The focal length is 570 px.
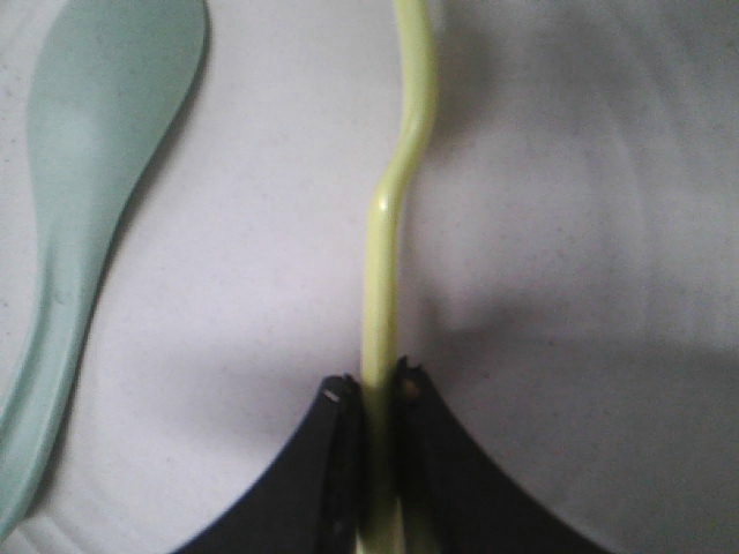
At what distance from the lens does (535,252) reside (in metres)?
0.130

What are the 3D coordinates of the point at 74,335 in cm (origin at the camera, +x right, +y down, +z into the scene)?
(-7.6, 1.9, 15.0)

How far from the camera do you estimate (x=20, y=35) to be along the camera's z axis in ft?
0.472

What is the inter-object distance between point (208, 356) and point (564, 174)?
9.7 cm

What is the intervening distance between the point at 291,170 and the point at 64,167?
2.14 inches

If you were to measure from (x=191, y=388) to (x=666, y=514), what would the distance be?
115mm

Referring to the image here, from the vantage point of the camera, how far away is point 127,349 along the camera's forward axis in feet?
0.492

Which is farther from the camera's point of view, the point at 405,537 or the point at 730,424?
the point at 730,424

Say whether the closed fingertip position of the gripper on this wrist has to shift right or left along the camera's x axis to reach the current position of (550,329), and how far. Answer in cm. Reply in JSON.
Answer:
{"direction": "right", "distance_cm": 3.9}

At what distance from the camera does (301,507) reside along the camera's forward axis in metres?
0.070

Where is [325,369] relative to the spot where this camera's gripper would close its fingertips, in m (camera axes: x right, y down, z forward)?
(-0.013, -0.006, 0.024)

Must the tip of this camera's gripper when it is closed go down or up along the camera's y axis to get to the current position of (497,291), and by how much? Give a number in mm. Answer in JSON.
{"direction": "up", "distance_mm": 25}

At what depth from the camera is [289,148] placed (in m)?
0.138

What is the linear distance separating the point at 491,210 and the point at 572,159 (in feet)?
0.068

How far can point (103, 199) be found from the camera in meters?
0.141

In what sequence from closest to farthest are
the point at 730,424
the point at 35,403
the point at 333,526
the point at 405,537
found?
the point at 333,526 < the point at 405,537 < the point at 730,424 < the point at 35,403

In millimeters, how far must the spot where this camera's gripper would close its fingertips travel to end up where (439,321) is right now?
29

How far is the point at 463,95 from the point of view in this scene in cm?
12.9

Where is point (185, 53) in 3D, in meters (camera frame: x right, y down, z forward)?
(-0.042, -0.049, 0.135)

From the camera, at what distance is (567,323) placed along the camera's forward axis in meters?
0.130

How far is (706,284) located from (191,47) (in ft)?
0.418

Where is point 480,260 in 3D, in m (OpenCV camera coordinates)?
(0.027, -0.001, 0.132)

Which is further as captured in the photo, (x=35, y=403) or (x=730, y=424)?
(x=35, y=403)

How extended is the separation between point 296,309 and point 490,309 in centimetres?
4.7

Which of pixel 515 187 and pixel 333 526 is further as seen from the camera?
pixel 515 187

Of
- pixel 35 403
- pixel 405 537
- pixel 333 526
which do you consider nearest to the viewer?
pixel 333 526

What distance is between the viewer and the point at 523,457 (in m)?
0.131
